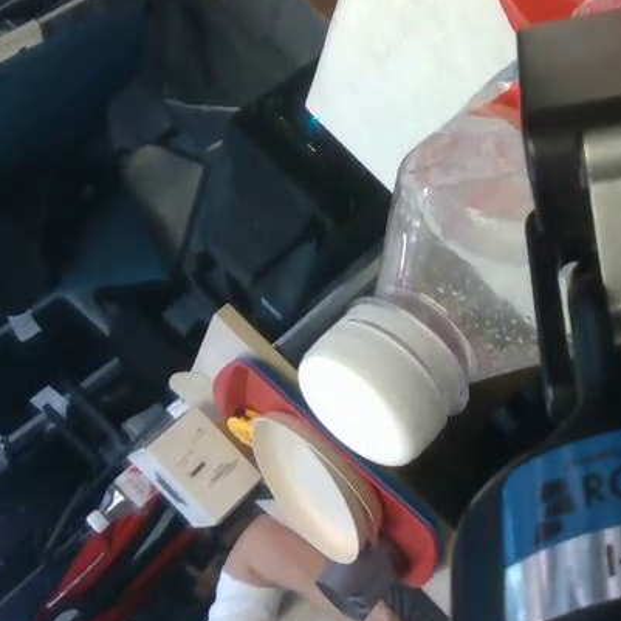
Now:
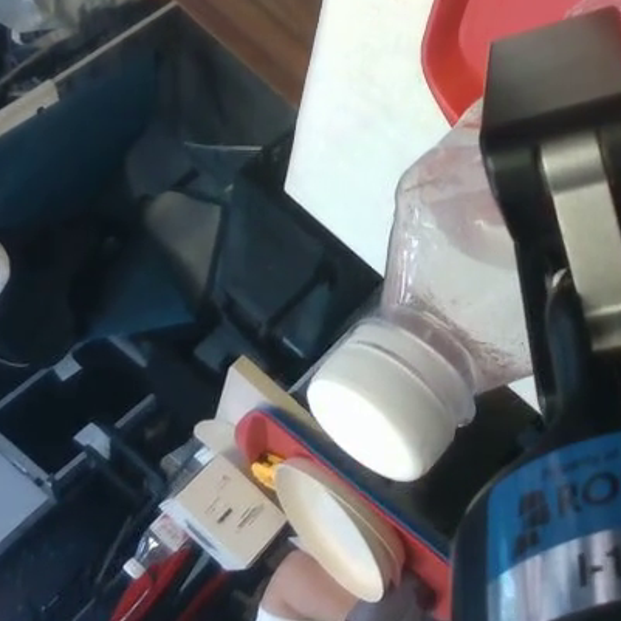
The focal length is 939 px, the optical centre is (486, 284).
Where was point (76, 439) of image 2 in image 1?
[32, 401]
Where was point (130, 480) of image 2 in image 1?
[89, 444]
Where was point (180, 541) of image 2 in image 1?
[145, 496]
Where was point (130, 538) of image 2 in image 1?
[85, 502]
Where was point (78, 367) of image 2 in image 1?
[38, 329]
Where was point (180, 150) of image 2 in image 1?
[161, 108]
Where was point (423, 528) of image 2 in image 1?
[404, 489]
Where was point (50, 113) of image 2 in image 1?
[32, 54]
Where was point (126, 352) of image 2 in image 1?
[90, 314]
